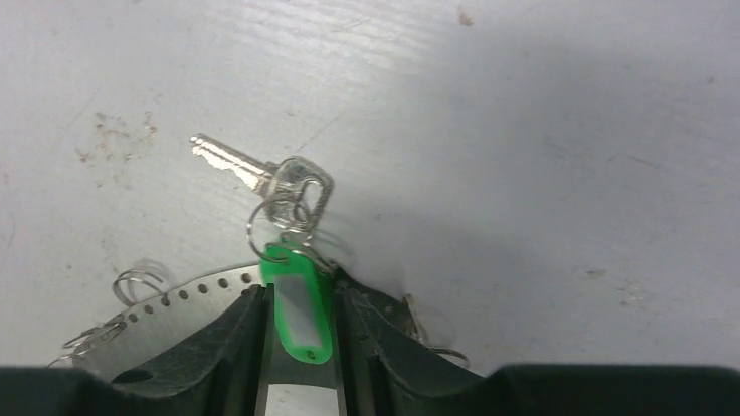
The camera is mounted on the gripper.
[INFO] the silver key near <264, 174> forward separation from the fingertips along the gripper's axis: 3 centimeters
[INFO] the silver key near <264, 174> left or right of hand: left
